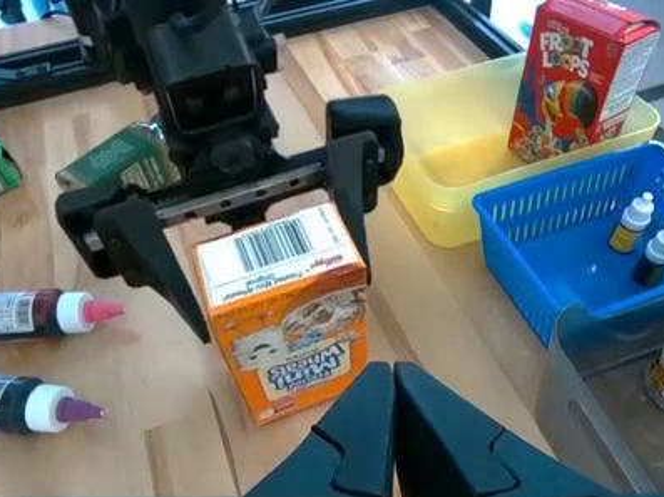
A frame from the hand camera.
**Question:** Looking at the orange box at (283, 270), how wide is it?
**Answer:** 7.0 cm

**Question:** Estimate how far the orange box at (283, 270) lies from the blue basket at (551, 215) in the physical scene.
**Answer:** 23.8 cm

